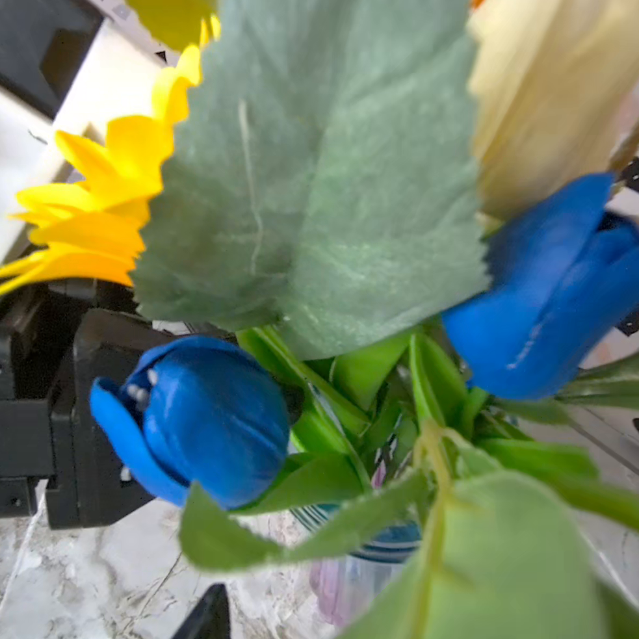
1. If things can only be pushed rightward in the camera's view, which of the small deep-blue rose at pixel (573, 275) or the yellow sunflower at pixel (87, 216) should be pushed to widen the gap between them? Return JSON.
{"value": "the small deep-blue rose"}
2. A box must be placed so both the yellow sunflower at pixel (87, 216) and the small deep-blue rose at pixel (573, 275) are to its left in the image. Which one should it sit just beside, the yellow sunflower at pixel (87, 216) or the small deep-blue rose at pixel (573, 275)? Return JSON.
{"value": "the small deep-blue rose"}
